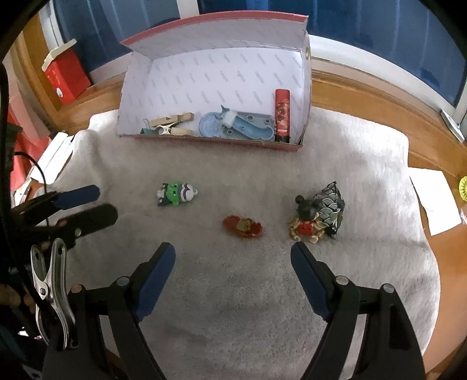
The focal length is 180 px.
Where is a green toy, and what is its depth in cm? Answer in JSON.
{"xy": [175, 193], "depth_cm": 19.0}
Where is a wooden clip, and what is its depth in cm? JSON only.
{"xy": [172, 119], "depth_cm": 24.3}
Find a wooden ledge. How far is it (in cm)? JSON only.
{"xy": [364, 96], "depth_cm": 18.5}
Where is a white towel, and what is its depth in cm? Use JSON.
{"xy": [364, 175], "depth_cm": 18.6}
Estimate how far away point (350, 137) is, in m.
0.22
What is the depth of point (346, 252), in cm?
13.8
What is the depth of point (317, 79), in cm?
19.8
